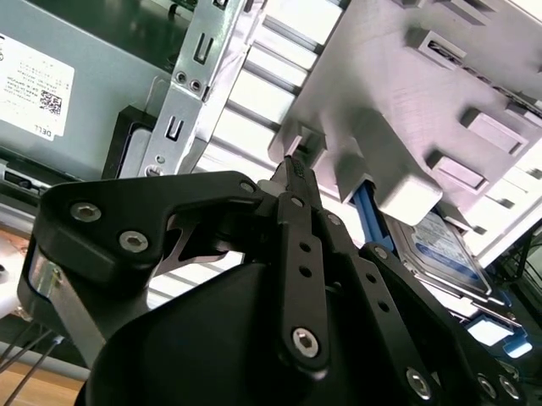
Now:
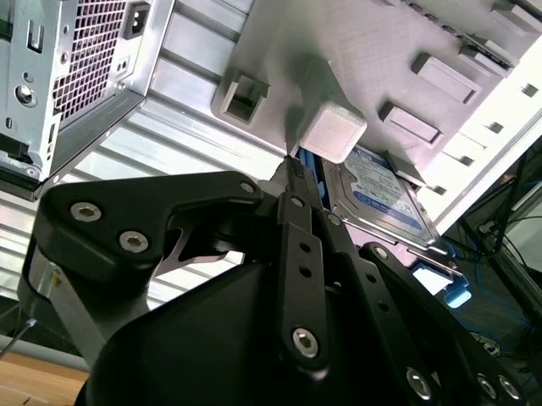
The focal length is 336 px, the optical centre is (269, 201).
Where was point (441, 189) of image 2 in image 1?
[481, 229]
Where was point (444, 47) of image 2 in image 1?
[491, 103]
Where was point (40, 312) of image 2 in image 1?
on the gripper
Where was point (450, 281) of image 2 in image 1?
[511, 332]
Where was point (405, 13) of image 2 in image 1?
[457, 74]
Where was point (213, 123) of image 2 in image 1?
[268, 166]
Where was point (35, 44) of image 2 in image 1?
[172, 134]
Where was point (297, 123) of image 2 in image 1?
[351, 170]
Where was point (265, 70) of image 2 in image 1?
[322, 121]
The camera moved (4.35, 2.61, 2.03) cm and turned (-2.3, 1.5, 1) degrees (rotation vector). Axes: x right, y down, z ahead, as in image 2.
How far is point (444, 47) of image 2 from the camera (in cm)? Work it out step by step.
Same point in image 1: (491, 103)
Lens distortion: small
With the camera's turn undone = (491, 103) rotated by (2.3, -1.5, -1) degrees = (479, 86)
Shift in y = 86 - 47 = 39 px
Pixels from centre = 86 - 201 = -115 px
Depth = (focal length · move down - pixels from centre · move ahead) / shift = (336 · 2.61 - (-115) · 2.03) / 39 = (876.96 - (-233.45)) / 39 = 1110.41 / 39 = 28.5 cm
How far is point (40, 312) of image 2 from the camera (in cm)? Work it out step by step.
Same point in image 1: it moves with the camera, so can't triangulate
Depth ≈ 8.3 cm
